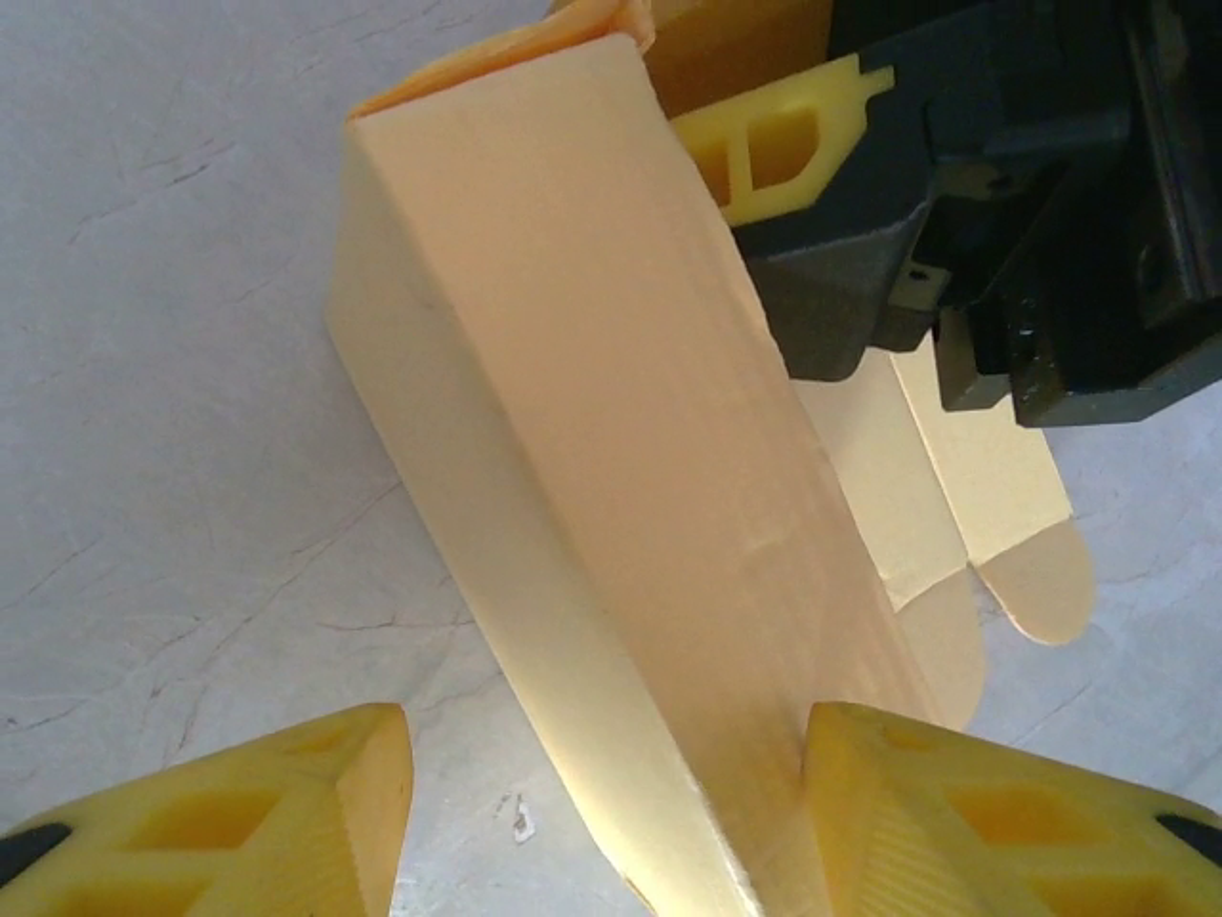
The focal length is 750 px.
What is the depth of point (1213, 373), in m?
0.094
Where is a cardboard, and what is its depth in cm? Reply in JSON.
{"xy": [545, 316], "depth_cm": 8.4}
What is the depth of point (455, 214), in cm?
8.0
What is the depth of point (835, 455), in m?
0.218
